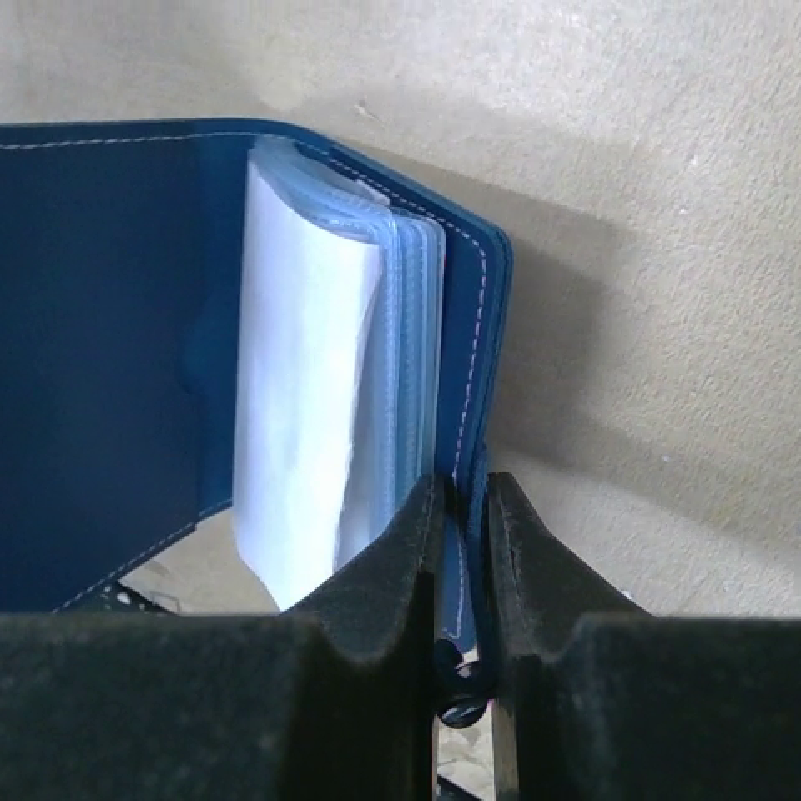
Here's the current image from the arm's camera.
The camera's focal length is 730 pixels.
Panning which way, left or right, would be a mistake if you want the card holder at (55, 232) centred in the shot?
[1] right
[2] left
[1]
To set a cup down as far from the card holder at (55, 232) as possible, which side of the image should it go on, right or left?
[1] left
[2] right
[2]
